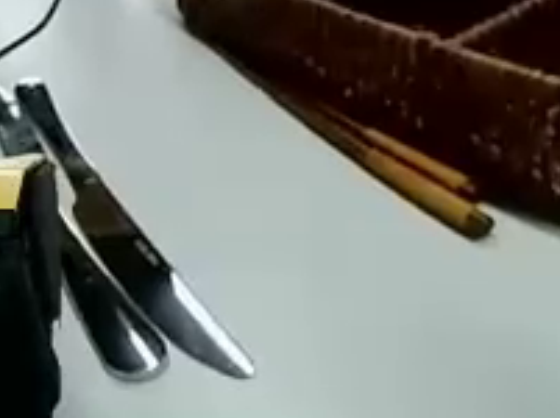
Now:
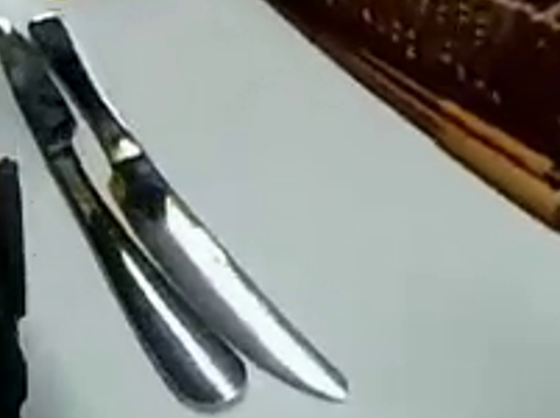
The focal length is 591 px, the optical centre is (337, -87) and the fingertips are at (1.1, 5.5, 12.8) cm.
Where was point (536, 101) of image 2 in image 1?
[449, 122]
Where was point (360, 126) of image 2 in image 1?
[299, 160]
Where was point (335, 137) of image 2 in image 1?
[271, 167]
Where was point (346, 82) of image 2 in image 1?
[288, 121]
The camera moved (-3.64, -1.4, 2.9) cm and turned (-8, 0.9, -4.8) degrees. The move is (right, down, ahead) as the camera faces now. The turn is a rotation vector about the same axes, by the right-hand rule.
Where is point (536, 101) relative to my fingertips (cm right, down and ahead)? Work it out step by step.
Same point in image 1: (449, 122)
Lens distortion: too large to triangulate
Depth by eye ~ 19.5 cm
Right of the camera ~ 7.1 cm
Down from the camera ~ 6.7 cm
Offset = (right, down, depth) - fingertips = (7.1, 6.7, 19.5) - (1.1, 5.5, 12.8) = (6.0, 1.2, 6.7) cm
Would the fingertips close on that exact spot? no
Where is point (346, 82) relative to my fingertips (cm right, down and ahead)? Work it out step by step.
Same point in image 1: (288, 121)
Lens distortion: small
Corrected for the turn = (288, 121) rotated by (8, -0.9, 4.8) degrees = (267, 27)
Shift in x = 267 - 346 = -79 px
Pixels from centre = 267 - 337 = -70 px
Depth = (focal length * move right - pixels from centre * move ahead) / shift = (591 * (-3.64) - (-70) * 2.9) / (-79) = (-2151.24 - (-203)) / (-79) = -1948.24 / (-79) = 24.7 cm
Right of the camera ~ 0.4 cm
Down from the camera ~ 7.3 cm
Offset = (right, down, depth) - fingertips = (0.4, 7.3, 24.7) - (1.1, 5.5, 12.8) = (-0.7, 1.8, 11.9) cm
Would the fingertips close on that exact spot? no
